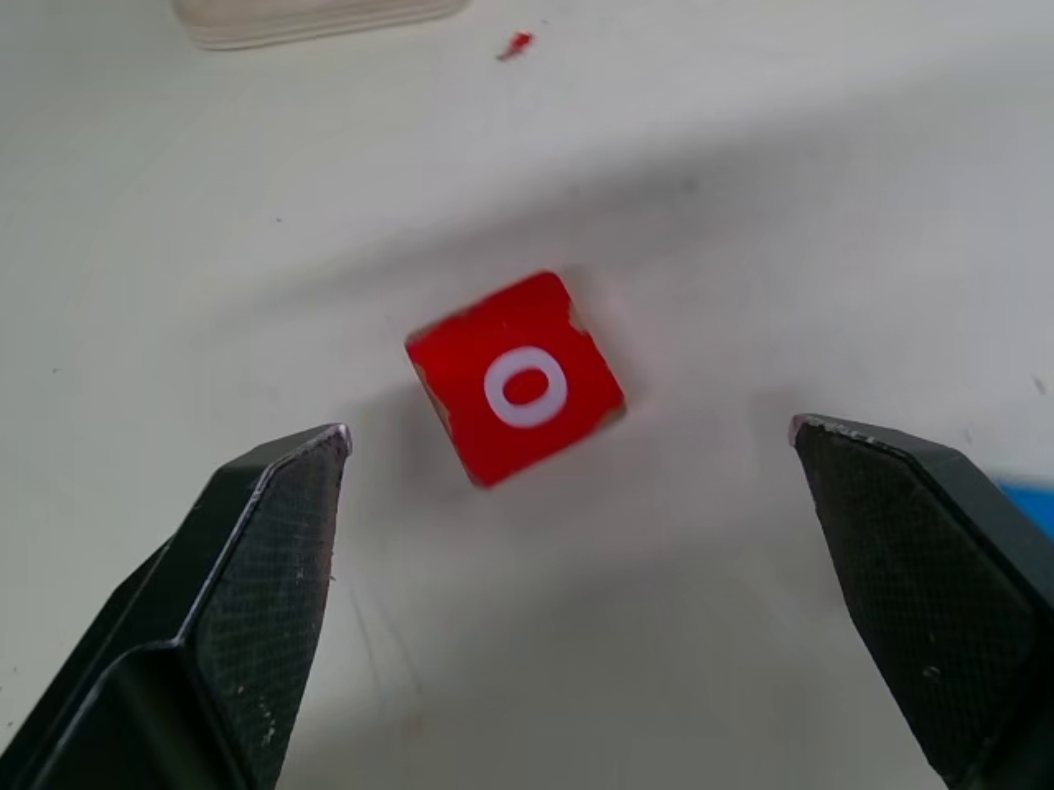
Width of the red block greater than 0.7 inches? (Y/N)
=> Y
